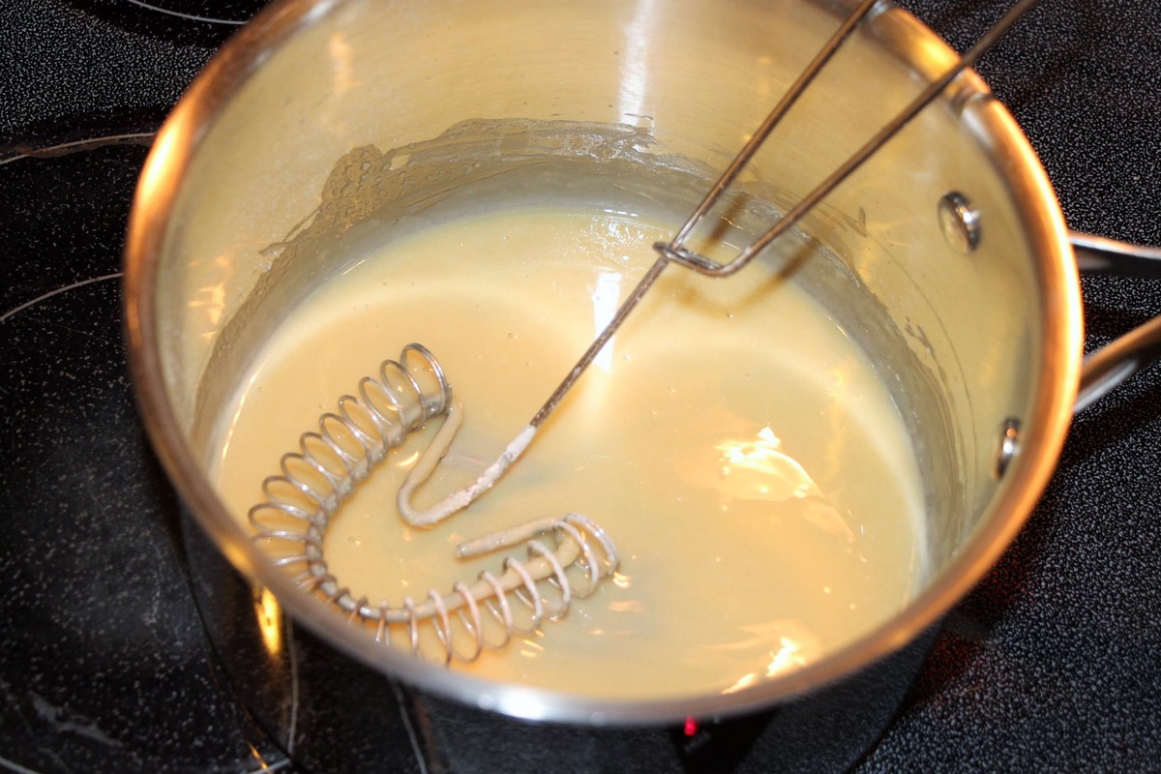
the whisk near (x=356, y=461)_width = 5.5 centimetres.
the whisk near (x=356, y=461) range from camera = 32.8 centimetres.
